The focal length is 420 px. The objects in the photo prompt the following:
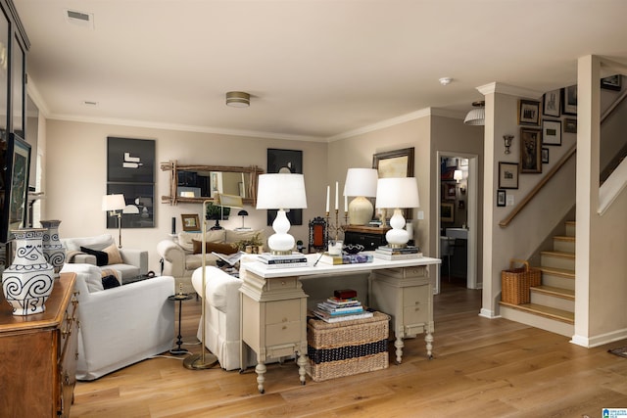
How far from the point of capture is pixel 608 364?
328cm

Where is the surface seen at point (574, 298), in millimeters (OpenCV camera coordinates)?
(2584, 882, 4176)

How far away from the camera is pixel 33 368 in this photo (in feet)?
4.84

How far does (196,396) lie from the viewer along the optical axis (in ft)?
8.93

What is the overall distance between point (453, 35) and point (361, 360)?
2.58 metres

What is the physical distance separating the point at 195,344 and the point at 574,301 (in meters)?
3.67

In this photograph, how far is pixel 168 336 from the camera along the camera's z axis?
11.6ft

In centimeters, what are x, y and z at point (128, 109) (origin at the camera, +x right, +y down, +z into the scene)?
(-254, -138, 581)

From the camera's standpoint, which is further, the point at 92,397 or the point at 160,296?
the point at 160,296

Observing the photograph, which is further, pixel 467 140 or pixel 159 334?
pixel 467 140

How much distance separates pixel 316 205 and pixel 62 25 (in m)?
5.53

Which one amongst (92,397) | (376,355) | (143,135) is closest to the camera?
(92,397)

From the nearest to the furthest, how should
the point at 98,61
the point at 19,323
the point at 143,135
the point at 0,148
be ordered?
the point at 19,323 < the point at 0,148 < the point at 98,61 < the point at 143,135

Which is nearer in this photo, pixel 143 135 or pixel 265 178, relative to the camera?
pixel 265 178

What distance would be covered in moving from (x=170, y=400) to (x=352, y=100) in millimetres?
3932

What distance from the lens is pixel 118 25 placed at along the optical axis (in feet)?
10.3

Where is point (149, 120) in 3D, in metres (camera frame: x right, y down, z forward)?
(-2.57, -1.38, 6.62)

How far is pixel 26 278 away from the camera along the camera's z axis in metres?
1.58

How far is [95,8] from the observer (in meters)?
2.87

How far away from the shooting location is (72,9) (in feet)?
9.48

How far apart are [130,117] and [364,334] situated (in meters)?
5.11

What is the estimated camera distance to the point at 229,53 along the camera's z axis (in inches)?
145

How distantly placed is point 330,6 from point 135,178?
493 centimetres
